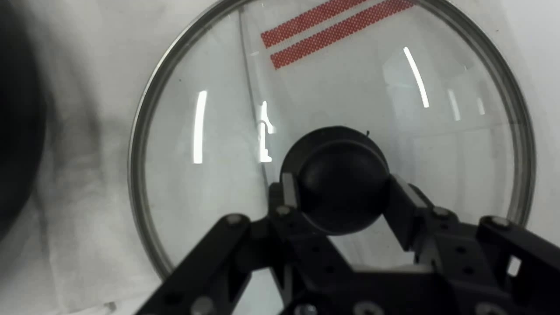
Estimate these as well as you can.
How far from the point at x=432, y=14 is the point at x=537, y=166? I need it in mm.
~123 millimeters
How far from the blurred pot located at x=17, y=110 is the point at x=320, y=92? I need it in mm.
~176 millimeters
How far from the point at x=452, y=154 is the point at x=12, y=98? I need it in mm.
~264 millimeters
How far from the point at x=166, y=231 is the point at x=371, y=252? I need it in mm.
~137 millimeters
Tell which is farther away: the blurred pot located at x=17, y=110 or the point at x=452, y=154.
The farther one is the point at x=452, y=154.
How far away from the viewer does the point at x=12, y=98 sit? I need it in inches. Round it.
Roughly 7 inches.
